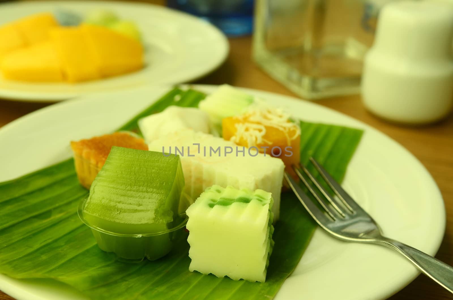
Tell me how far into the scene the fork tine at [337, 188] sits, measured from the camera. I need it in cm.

29.3 centimetres.

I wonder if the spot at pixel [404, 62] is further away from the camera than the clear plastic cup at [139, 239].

Yes.

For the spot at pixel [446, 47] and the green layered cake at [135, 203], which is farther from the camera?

The spot at pixel [446, 47].

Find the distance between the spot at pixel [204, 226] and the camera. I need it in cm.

24.5 centimetres.

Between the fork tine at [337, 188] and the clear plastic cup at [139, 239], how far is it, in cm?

9.0 centimetres.

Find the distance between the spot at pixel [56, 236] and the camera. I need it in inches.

10.5 inches.

